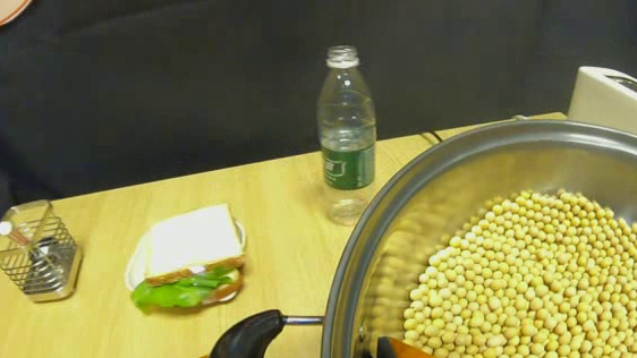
* **farther from lens, the steel pot seen at (398, 246) or the wooden table seen at (71, 348):** the wooden table
* **point (117, 16) vs point (213, 150) farther:** point (213, 150)
* **the steel pot seen at (398, 246) / the wooden table seen at (71, 348) distance:** 335 millimetres
* **point (416, 107) depth:** 587 millimetres
* **depth to point (265, 19):** 497 millimetres
* **nearer the camera, point (105, 42) or point (162, 230):** point (162, 230)
